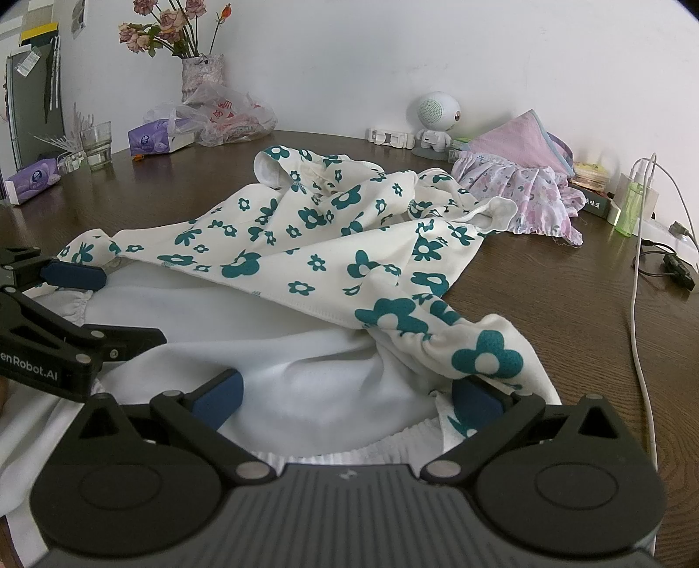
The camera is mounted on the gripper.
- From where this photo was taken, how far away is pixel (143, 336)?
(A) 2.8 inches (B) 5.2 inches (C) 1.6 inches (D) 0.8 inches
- B
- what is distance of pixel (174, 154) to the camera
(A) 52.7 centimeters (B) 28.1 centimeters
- A
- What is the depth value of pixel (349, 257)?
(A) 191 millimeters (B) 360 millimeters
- A
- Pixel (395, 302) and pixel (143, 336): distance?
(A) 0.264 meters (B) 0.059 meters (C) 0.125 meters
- C
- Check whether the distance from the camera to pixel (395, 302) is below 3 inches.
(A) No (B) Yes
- A
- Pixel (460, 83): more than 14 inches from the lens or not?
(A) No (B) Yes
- B
